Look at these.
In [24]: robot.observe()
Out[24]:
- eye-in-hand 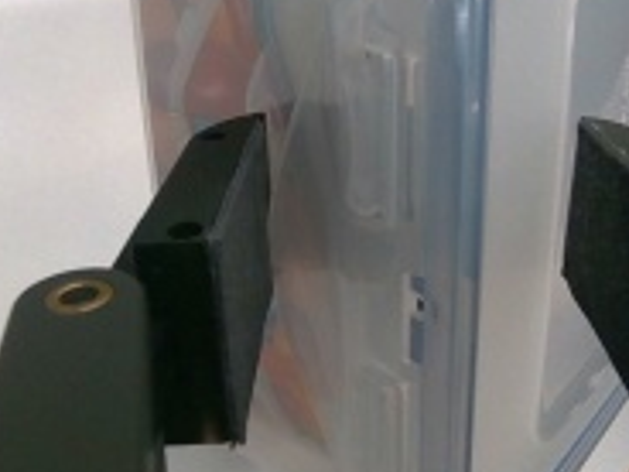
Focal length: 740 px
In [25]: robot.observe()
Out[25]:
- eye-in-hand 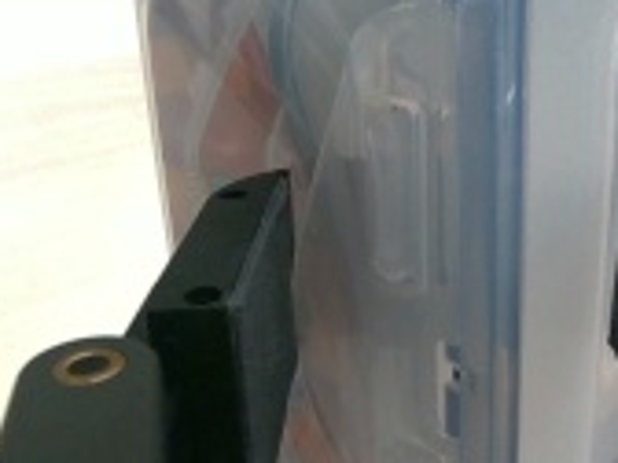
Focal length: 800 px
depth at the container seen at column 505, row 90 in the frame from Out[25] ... 9.7 cm.
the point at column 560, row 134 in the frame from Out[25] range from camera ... 11.5 cm.
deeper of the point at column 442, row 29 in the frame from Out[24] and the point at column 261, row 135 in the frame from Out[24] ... The point at column 261, row 135 in the frame from Out[24].
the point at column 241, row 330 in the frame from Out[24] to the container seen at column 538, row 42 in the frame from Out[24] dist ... 6.7 cm.
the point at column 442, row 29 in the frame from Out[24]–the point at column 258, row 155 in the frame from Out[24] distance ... 3.3 cm.
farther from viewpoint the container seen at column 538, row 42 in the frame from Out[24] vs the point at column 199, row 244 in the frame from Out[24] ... The container seen at column 538, row 42 in the frame from Out[24].
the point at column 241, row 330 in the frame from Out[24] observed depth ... 9.1 cm.
